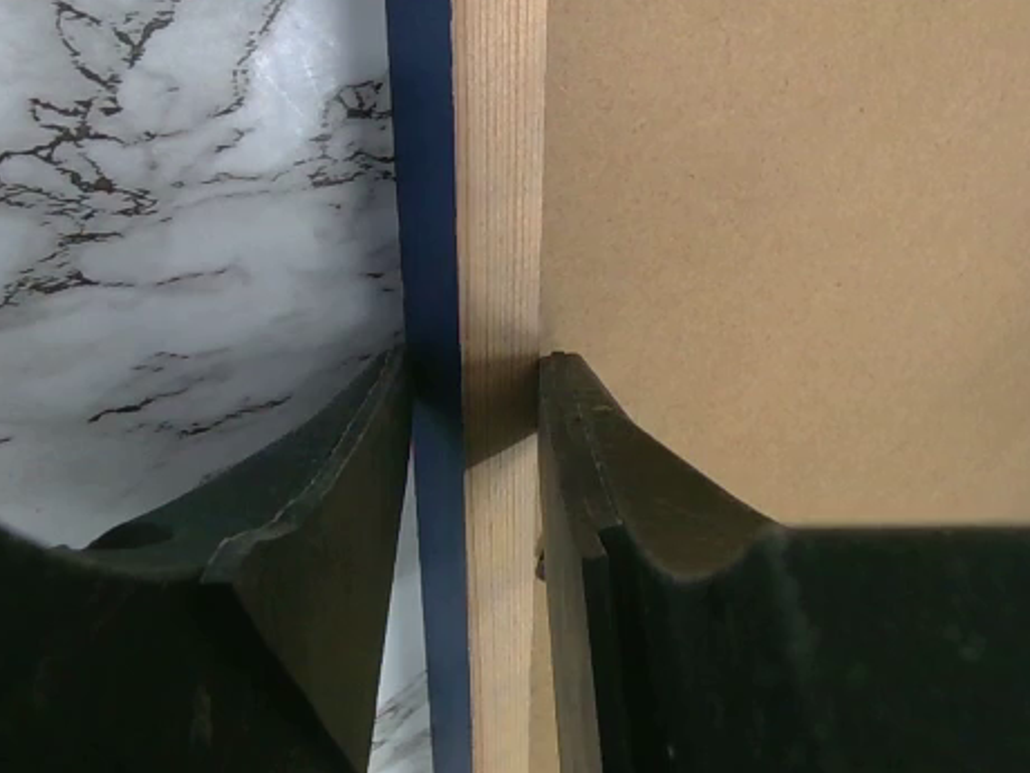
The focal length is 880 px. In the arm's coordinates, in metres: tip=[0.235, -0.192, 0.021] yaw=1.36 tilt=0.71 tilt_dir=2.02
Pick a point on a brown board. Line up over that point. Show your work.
Brown board: pixel (885, 84)
Going straight down, the gripper lands at: (478, 374)
Offset right in the image: about 0.104 m
Offset up in the image: about 0.035 m
Image right, in the arm's axes = (cos(yaw), sin(yaw)) = (cos(1.36), sin(1.36)) = (0.209, 0.978)
Image up, in the arm's axes = (-sin(yaw), cos(yaw)) = (-0.978, 0.209)
Move = offset right * image right + offset up * image up = 0.104 * (0.209, 0.978) + 0.035 * (-0.978, 0.209) = (-0.012, 0.109) m
Target = tip + move = (0.235, -0.192) + (-0.012, 0.109) = (0.223, -0.083) m
Length of the move = sqrt((-0.012)^2 + 0.109^2) = 0.110 m
Lined up before the move (within 0.02 m)? 0.110 >= 0.02, so no
